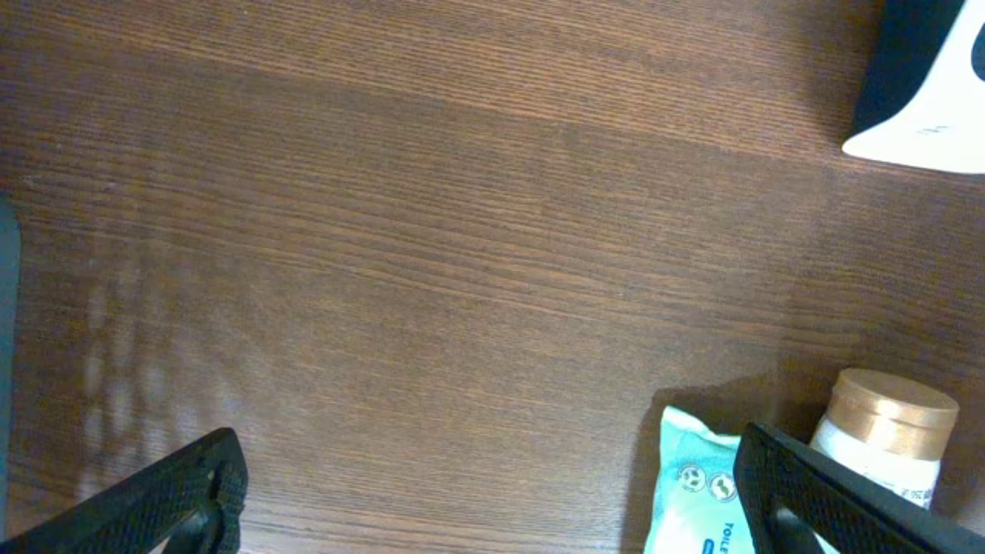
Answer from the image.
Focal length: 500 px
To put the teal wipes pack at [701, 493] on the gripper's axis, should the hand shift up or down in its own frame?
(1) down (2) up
(1) down
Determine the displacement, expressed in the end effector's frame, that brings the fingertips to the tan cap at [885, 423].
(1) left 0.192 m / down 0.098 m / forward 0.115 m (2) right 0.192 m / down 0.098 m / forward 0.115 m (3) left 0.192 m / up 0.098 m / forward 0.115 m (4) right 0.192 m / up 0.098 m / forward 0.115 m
(2) right 0.192 m / down 0.098 m / forward 0.115 m
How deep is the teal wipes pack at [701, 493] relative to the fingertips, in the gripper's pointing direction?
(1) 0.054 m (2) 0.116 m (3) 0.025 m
(2) 0.116 m
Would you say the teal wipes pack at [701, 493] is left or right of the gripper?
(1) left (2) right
(2) right
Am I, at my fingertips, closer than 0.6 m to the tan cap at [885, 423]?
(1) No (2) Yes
(2) Yes
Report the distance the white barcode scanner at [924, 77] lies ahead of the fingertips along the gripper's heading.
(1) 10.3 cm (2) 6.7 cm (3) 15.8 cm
(3) 15.8 cm
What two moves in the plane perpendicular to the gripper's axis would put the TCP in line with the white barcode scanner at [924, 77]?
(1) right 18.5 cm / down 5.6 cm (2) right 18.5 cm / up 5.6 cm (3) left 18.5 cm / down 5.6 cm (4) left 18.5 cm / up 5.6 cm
(2) right 18.5 cm / up 5.6 cm
